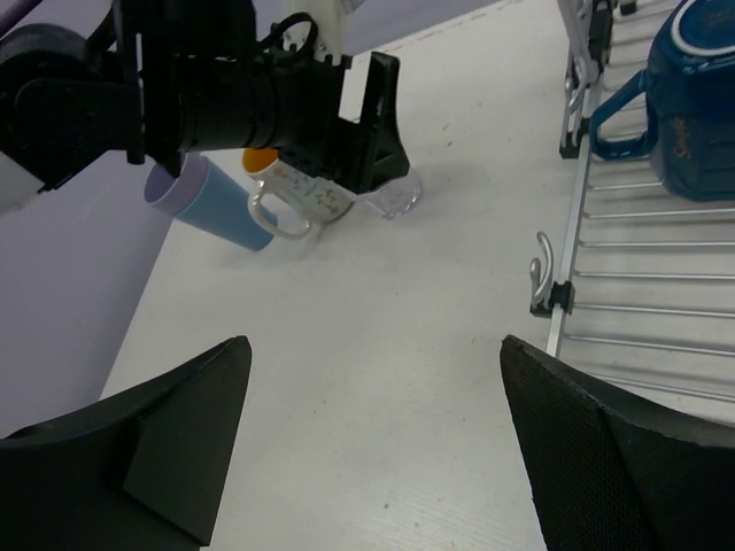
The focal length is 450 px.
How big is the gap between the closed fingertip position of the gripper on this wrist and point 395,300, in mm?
314

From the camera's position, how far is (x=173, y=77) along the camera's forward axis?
0.255 meters

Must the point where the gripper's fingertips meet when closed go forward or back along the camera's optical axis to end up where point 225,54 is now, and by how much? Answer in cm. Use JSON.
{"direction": "forward", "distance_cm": 11.3}

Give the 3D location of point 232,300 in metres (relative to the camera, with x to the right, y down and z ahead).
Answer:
(-0.199, 0.024, 0.625)

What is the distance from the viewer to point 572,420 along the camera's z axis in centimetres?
9.5

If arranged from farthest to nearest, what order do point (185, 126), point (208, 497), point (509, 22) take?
point (509, 22), point (185, 126), point (208, 497)

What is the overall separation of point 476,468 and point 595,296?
16.4 cm

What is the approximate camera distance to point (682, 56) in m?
0.220

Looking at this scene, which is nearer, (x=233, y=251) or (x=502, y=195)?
(x=502, y=195)

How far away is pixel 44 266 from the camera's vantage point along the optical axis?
0.707m

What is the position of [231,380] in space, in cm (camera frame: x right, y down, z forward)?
(-4.3, 2.9, 13.2)

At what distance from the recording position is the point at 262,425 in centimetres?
50.2

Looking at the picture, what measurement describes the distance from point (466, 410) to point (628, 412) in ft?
0.991

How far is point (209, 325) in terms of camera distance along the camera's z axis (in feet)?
2.083

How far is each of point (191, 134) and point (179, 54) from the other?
44 mm

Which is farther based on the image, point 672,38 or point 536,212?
point 536,212

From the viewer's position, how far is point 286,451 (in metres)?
0.468

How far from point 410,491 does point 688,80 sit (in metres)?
0.340

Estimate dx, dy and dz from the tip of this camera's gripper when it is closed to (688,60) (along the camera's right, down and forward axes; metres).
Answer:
(0.154, -0.127, 0.069)

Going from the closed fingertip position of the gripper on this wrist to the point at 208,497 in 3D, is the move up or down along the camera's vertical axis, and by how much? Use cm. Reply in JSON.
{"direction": "down", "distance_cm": 3.8}

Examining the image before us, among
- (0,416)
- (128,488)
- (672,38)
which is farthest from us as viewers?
(0,416)

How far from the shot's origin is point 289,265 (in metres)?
0.581

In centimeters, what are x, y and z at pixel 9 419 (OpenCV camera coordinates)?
(-55.5, 20.7, 67.6)

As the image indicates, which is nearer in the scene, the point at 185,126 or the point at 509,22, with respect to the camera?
the point at 185,126

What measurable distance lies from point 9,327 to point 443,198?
0.673 meters

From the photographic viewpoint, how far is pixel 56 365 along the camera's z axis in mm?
723

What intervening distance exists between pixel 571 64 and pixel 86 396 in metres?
0.844
